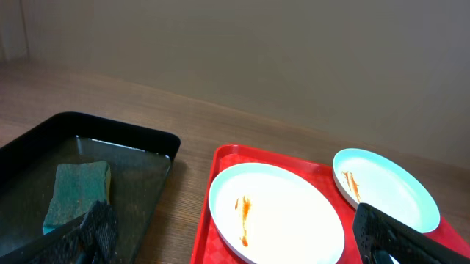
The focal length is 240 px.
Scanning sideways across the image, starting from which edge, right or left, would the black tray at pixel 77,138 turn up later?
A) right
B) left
A)

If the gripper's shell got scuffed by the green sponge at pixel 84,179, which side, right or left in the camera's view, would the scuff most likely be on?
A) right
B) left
B)

